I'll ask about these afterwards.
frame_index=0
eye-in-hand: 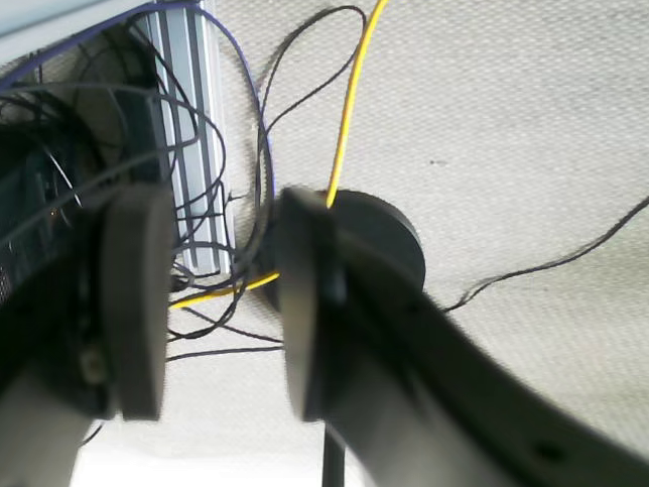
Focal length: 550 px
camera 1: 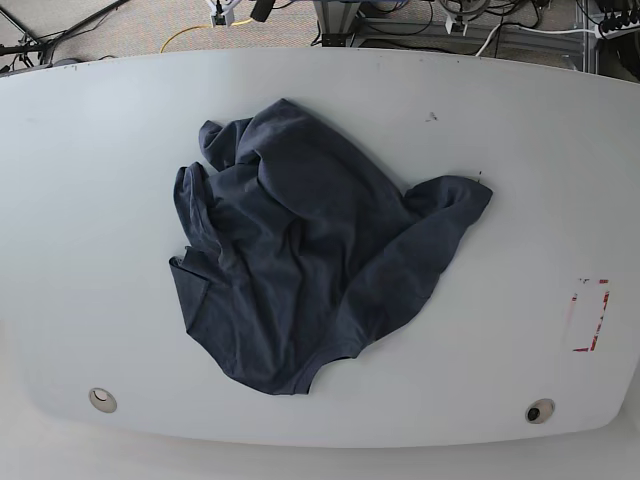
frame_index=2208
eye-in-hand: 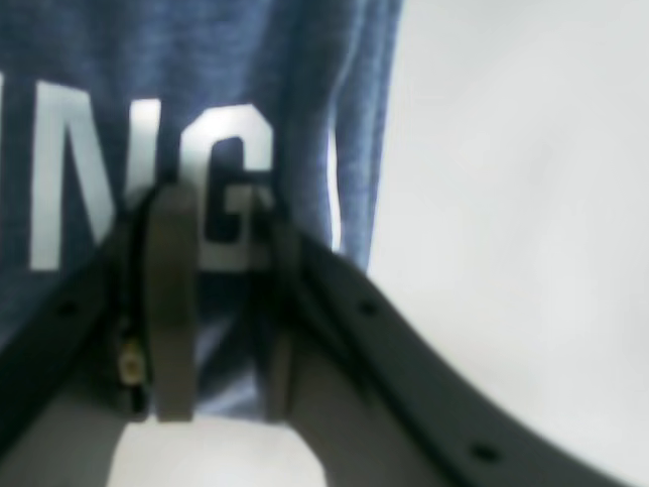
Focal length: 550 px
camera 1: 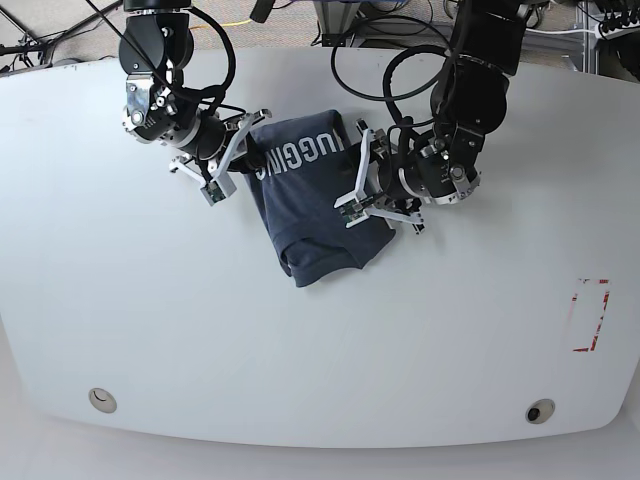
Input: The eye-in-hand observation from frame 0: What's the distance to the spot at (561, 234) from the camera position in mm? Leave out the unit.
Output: 632
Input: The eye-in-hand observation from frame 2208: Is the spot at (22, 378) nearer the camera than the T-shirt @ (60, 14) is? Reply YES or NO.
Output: YES
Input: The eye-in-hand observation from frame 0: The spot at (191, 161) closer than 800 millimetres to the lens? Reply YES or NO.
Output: YES
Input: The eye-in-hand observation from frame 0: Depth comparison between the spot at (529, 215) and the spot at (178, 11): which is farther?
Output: spot at (529, 215)
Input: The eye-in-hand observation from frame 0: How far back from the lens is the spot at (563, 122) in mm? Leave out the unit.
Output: 573
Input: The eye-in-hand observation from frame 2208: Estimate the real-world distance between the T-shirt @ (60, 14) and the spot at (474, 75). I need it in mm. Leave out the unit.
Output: 93
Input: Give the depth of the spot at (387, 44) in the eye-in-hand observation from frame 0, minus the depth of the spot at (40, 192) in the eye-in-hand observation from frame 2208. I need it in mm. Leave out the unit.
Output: 425
